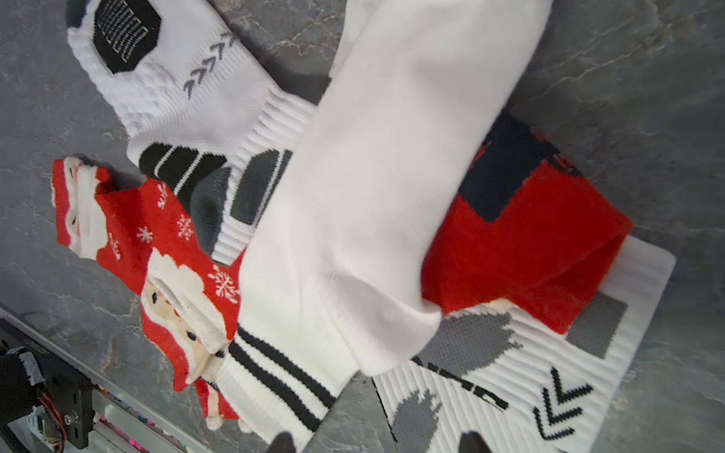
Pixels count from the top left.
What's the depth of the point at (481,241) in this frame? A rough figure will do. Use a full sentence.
The distance between the camera and the point at (481,241) comes out to 13 cm.
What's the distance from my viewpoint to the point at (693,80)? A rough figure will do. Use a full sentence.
The point at (693,80) is at a depth of 13 cm.
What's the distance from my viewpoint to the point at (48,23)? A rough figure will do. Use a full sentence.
The depth of the point at (48,23) is 32 cm.
